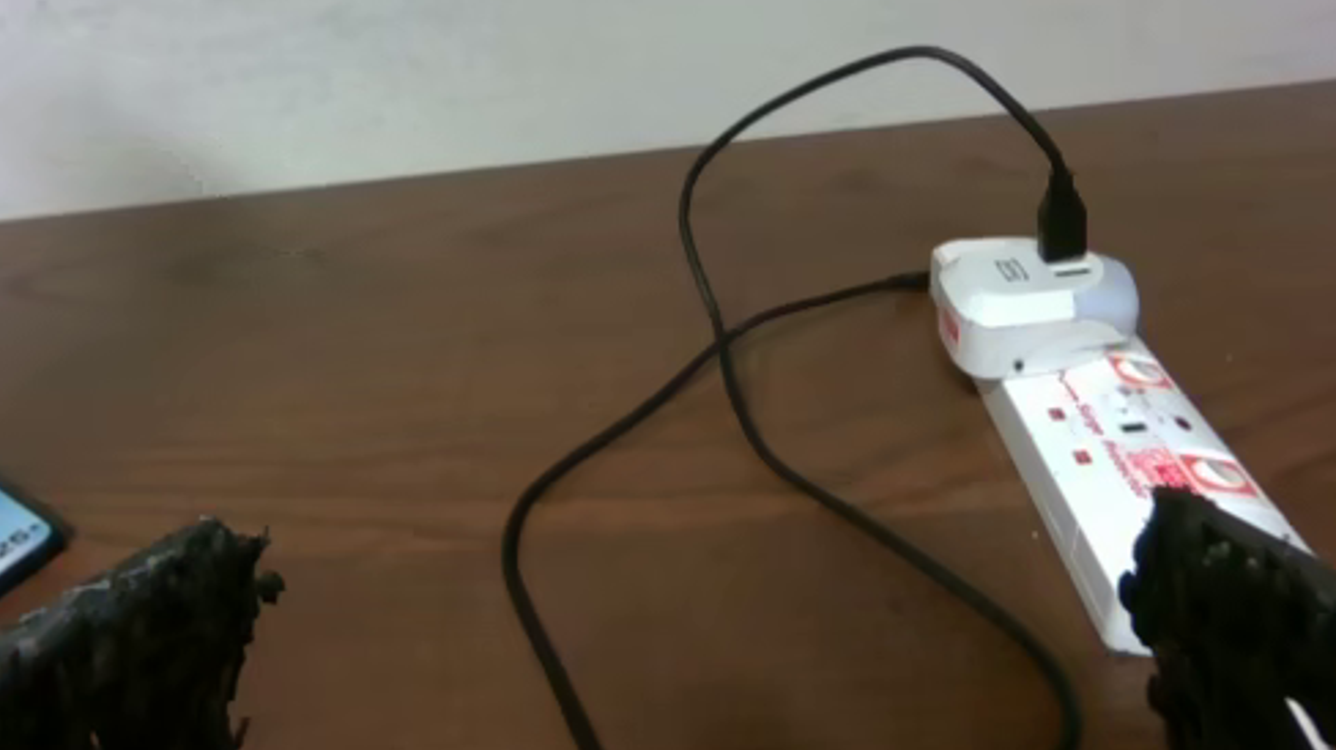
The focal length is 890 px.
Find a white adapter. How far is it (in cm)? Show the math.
Location: (1033, 313)
Edge pixels: (937, 309), (1137, 309)
Size in pixels = 1137 - 937 = 200 px
Real size ≈ 7.1 cm
Depth = focal length * real size / size in pixels = 890 * 7.1 / 200 = 31.6 cm
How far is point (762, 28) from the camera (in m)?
0.571
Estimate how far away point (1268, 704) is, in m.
0.078
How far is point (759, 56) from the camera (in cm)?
57.9
